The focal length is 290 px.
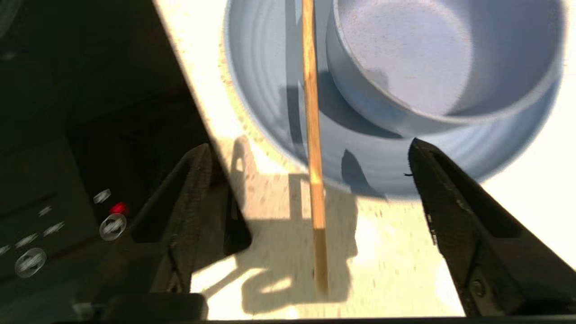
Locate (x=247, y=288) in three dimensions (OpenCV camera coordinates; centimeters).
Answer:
(-2.3, 6.9, 16.6)

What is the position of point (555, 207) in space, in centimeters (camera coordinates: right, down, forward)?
(16.7, 2.5, 18.0)

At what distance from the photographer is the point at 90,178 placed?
17.0 centimetres

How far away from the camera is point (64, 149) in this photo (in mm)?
172

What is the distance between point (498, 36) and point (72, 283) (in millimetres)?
285

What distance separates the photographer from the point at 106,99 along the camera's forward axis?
0.588ft

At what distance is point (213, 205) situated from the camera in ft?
0.56

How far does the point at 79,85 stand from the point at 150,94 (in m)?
0.04

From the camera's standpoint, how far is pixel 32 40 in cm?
18.4

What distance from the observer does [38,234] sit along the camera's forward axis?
163mm

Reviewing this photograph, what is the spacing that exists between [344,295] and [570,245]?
0.468 ft

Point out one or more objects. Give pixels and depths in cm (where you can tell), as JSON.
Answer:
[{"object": "plate", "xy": [261, 90]}, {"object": "bench", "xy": [396, 270], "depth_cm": 16.9}, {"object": "bowl", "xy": [427, 67], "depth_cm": 18.4}]

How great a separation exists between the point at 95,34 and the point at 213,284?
0.17m

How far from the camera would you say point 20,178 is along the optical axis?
0.17 meters

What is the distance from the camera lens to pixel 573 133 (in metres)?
0.19
